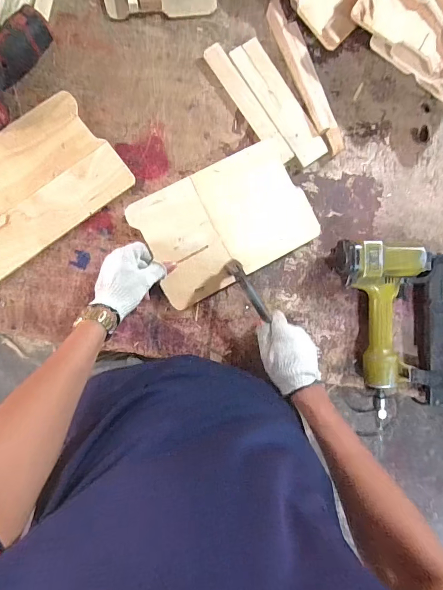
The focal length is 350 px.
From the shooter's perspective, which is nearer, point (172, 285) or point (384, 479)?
point (384, 479)

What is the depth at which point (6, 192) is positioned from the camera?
0.544 metres

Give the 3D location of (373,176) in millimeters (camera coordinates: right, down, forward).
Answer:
(276, -215, 643)

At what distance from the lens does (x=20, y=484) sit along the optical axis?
32.4cm

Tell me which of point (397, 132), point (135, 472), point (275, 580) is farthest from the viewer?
point (397, 132)

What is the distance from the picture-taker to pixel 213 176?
57.5 cm

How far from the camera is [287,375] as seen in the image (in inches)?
20.47

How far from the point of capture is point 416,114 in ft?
2.161

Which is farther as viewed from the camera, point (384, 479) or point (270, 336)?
point (270, 336)

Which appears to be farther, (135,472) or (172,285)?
(172,285)

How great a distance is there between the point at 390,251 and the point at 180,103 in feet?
1.400

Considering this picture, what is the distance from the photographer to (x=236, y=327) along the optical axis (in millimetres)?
610

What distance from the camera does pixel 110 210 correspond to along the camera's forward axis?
58.0 cm

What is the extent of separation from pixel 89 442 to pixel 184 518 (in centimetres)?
14.4

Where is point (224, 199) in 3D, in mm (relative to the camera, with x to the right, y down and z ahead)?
(5, -158, 585)

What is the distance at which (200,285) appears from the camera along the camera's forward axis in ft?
1.907

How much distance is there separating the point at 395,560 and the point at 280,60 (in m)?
0.738

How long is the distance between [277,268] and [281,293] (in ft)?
0.147

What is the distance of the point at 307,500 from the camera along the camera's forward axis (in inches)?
12.41

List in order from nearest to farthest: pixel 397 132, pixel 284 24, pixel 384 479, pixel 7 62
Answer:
pixel 384 479 → pixel 7 62 → pixel 284 24 → pixel 397 132

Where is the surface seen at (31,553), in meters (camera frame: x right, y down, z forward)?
(-0.128, 0.174, 0.238)

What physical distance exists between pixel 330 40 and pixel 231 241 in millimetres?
364

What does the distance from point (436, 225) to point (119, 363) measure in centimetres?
62.0
